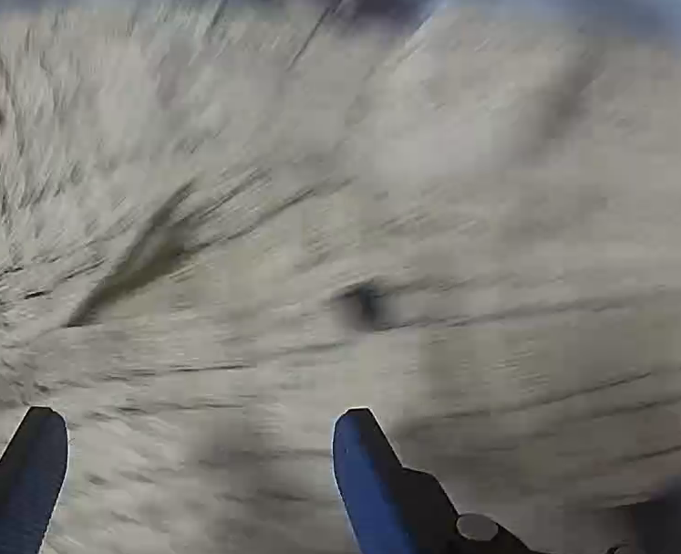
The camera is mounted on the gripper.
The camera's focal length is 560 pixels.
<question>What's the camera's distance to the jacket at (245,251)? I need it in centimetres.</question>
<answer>Along the camera's viewing axis, the jacket at (245,251) is 16.2 centimetres out.</answer>
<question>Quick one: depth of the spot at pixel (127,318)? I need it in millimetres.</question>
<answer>In camera coordinates, the spot at pixel (127,318) has a depth of 153 millimetres.</answer>
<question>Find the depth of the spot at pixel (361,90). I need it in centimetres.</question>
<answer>Measured from the camera, the spot at pixel (361,90) is 17.8 centimetres away.</answer>
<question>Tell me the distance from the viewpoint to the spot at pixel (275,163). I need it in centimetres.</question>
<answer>The spot at pixel (275,163) is at a depth of 17.1 centimetres.</answer>
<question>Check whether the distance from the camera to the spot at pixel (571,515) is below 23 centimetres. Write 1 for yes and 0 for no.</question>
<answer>1</answer>
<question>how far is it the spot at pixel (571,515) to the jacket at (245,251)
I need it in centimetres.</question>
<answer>The real-world distance between the spot at pixel (571,515) and the jacket at (245,251) is approximately 12.5 centimetres.</answer>
